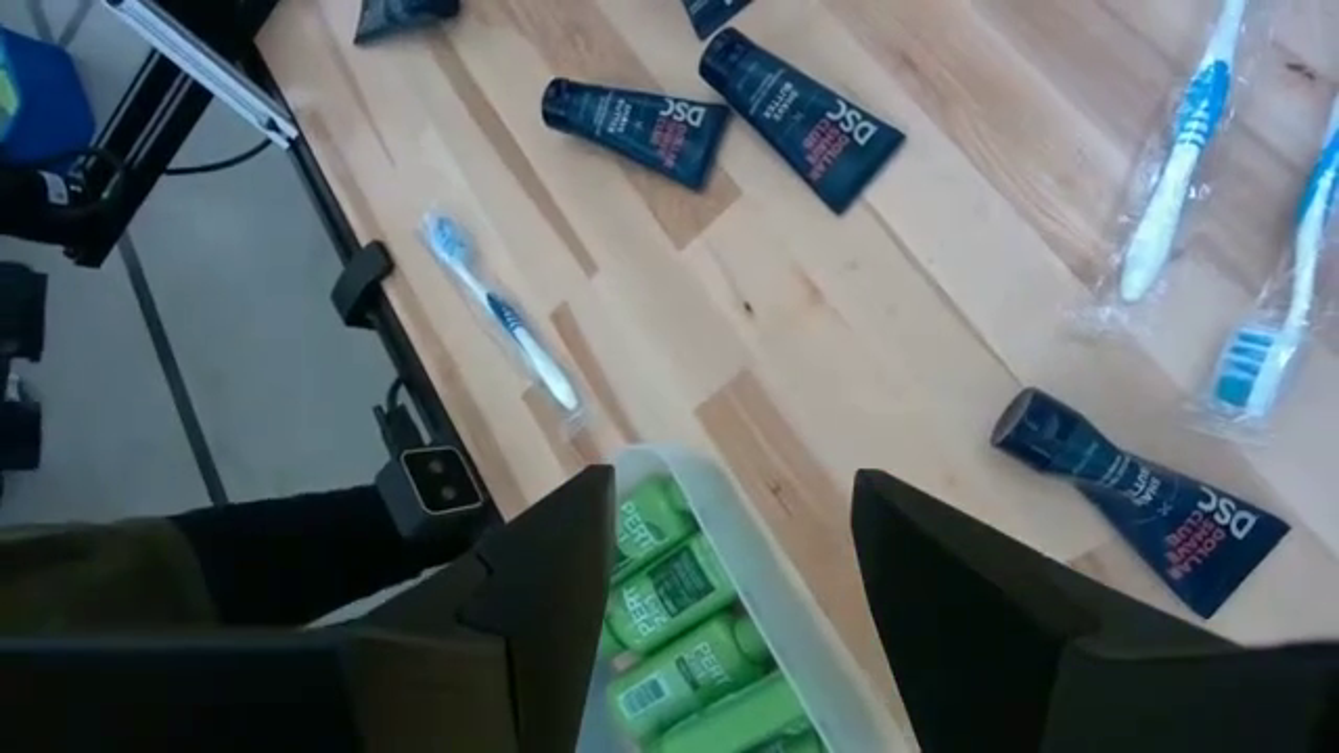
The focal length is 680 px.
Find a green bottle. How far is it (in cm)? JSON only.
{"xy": [714, 659], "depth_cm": 32.3}
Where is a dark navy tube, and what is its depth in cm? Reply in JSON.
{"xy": [1201, 534], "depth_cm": 25.1}
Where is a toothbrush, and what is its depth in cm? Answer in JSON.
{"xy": [448, 241], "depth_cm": 43.3}
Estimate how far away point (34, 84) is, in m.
2.170
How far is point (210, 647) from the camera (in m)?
0.036
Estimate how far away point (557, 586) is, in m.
0.073
